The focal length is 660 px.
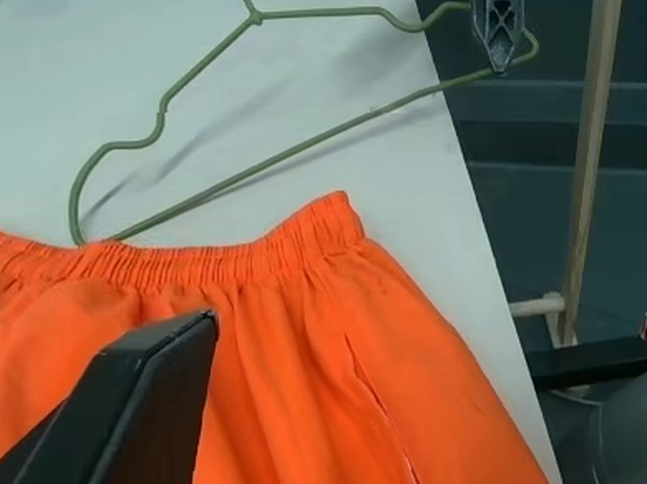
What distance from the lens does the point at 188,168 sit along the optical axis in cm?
38.0

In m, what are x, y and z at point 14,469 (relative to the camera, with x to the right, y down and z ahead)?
(-0.031, 0.023, 0.066)

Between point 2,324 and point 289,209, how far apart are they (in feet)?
0.454

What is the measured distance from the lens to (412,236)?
30.1 centimetres

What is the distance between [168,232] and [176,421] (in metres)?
0.263

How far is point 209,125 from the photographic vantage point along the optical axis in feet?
1.352

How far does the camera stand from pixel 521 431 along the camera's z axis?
0.214 m

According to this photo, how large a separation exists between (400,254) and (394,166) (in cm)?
6.7

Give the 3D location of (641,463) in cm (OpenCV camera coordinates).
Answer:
(18.7, 13.0, 36.2)

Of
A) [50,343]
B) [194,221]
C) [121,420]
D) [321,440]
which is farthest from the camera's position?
[194,221]

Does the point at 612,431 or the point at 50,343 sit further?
the point at 612,431

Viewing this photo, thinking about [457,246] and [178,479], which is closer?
[178,479]

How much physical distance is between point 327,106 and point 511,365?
0.219 metres

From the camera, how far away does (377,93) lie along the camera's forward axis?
1.322 feet

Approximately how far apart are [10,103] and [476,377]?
415 millimetres

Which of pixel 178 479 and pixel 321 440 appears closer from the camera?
pixel 178 479

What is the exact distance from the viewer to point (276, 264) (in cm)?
28.7

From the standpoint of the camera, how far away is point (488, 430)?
196 millimetres

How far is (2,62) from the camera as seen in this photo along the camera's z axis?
1.807 ft

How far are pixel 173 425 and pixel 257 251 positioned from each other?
0.217 metres

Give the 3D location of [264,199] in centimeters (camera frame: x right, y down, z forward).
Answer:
(-3.0, -2.1, 34.4)

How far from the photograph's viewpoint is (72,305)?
277mm

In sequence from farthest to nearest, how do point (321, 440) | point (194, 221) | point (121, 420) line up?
point (194, 221) → point (321, 440) → point (121, 420)
